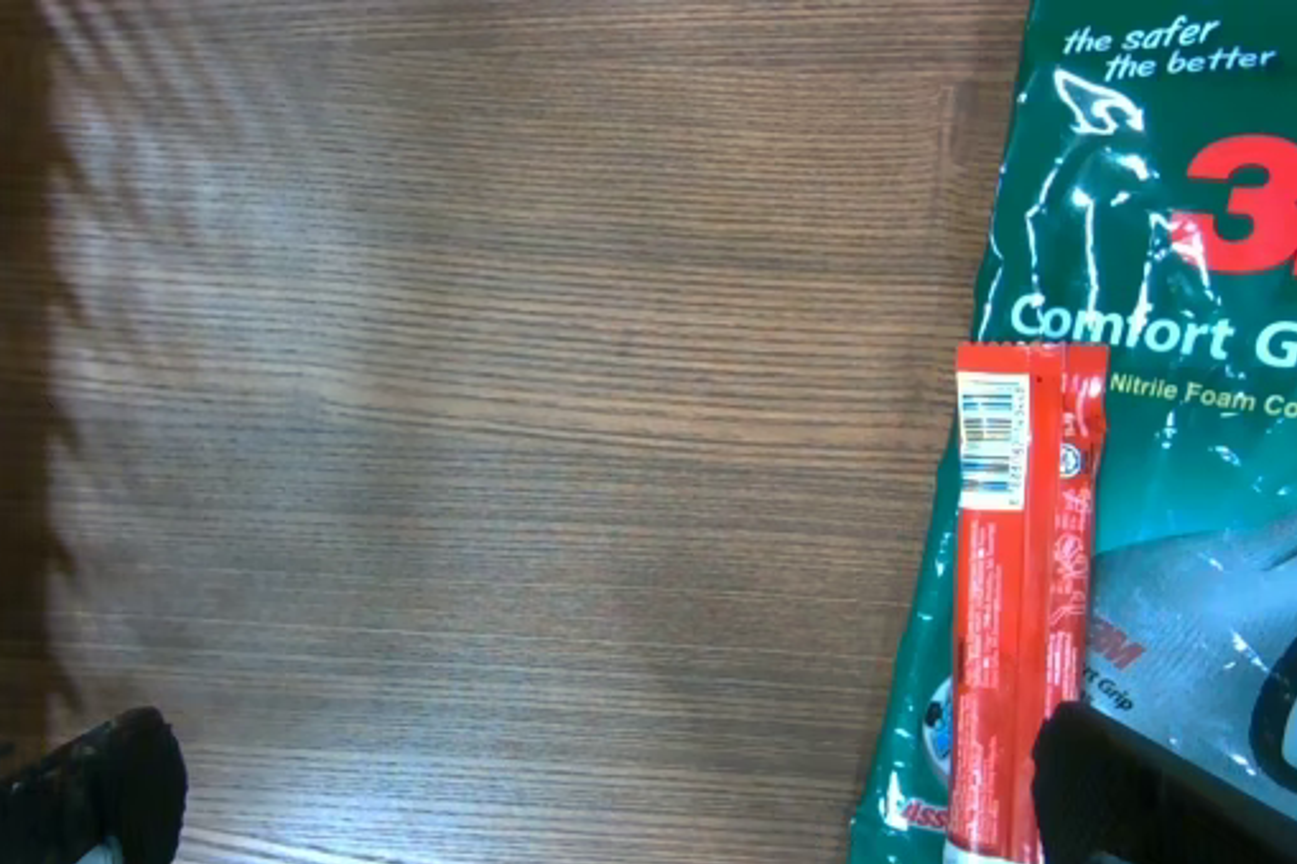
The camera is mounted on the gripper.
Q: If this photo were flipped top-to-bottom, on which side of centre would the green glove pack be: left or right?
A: right
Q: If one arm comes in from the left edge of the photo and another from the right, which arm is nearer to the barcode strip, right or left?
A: right
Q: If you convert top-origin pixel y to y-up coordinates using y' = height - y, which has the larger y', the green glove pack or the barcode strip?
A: the green glove pack
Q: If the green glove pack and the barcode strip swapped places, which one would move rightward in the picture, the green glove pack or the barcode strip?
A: the barcode strip
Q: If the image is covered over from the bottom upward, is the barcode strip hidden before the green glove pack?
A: yes
